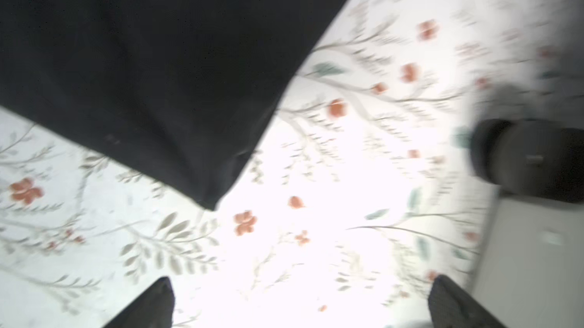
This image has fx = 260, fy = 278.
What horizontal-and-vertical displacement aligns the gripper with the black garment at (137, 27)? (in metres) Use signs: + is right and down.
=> (-0.091, -0.076)
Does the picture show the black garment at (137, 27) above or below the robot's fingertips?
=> above
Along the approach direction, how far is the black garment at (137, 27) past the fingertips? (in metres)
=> 0.099
